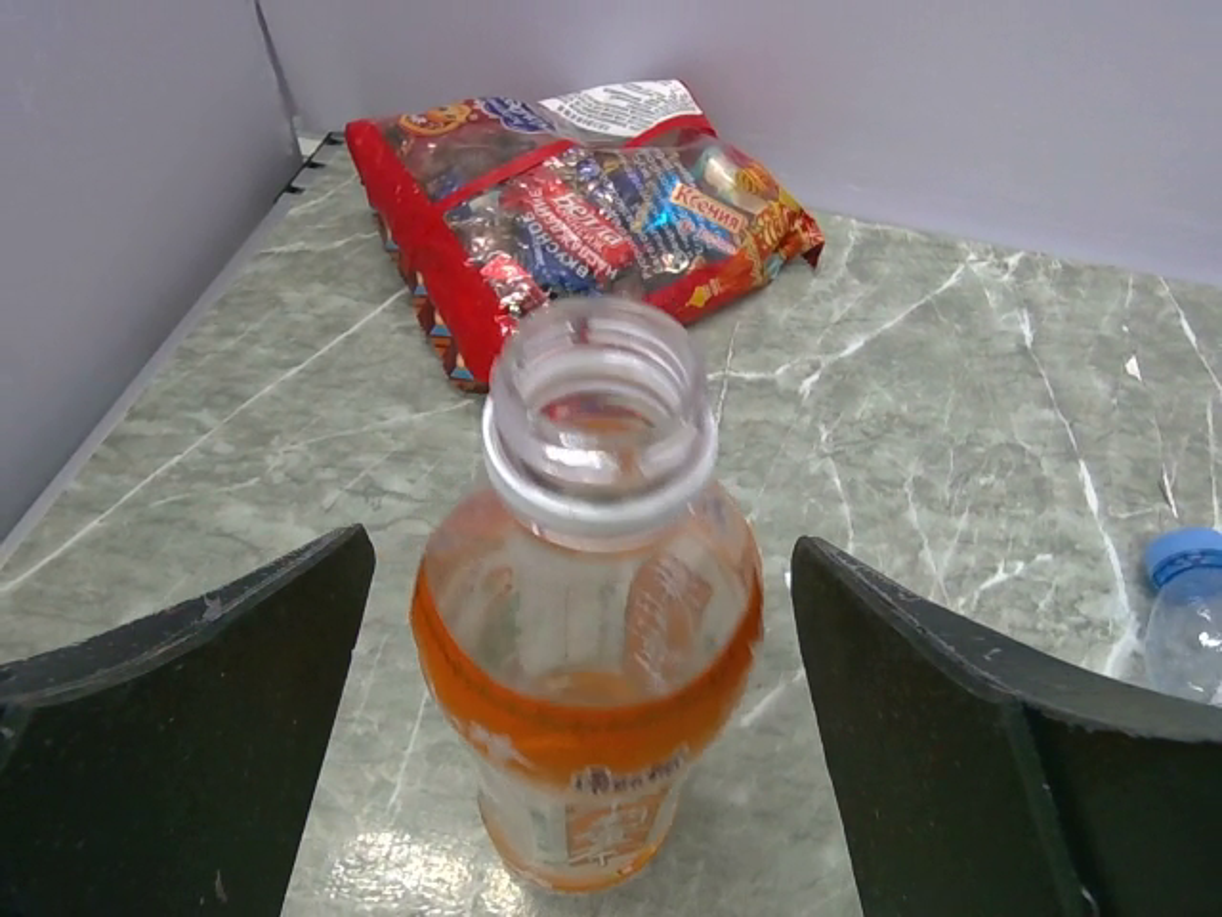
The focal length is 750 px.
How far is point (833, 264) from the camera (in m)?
0.450
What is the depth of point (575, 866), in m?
0.200
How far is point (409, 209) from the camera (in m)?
0.373
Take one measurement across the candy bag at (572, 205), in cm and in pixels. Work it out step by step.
True size ≈ 20.6 cm
Edge pixels: (398, 262), (740, 151)
Apparent size = sqrt((740 - 398)^2 + (262 - 151)^2) = 360 px
